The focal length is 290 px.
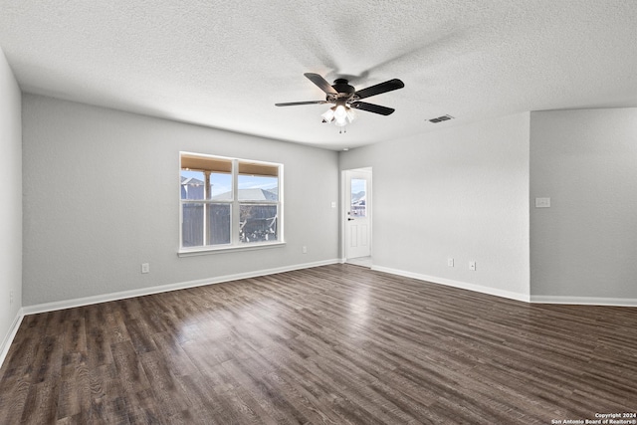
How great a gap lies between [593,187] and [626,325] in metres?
1.73

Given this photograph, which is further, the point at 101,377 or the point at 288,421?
the point at 101,377

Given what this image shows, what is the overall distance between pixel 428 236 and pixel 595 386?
3.13 m

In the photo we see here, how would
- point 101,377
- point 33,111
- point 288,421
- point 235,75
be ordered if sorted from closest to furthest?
point 288,421 < point 101,377 < point 235,75 < point 33,111

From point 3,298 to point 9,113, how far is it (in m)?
1.68

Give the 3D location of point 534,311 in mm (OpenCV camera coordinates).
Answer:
(2602, 1184, 3510)

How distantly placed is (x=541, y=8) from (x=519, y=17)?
4.9 inches

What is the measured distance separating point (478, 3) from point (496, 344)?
2.69 meters

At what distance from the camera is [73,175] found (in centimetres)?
364

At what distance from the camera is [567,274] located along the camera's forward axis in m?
3.84

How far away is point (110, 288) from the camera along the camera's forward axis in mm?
3889

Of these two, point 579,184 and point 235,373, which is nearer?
point 235,373

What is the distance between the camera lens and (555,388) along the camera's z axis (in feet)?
6.42

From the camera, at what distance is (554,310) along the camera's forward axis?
3.54 meters

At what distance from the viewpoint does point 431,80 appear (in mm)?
2980

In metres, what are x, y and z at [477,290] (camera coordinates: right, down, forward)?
(2.38, 1.16, 4.38)

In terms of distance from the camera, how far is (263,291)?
435 cm

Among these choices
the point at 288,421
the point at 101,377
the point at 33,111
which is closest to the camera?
the point at 288,421

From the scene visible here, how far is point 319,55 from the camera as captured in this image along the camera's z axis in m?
2.47

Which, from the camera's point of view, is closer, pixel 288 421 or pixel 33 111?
pixel 288 421

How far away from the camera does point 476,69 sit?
274cm

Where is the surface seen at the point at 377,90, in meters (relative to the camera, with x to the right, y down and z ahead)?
(0.51, -1.05, 2.52)

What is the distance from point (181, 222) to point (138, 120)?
157cm
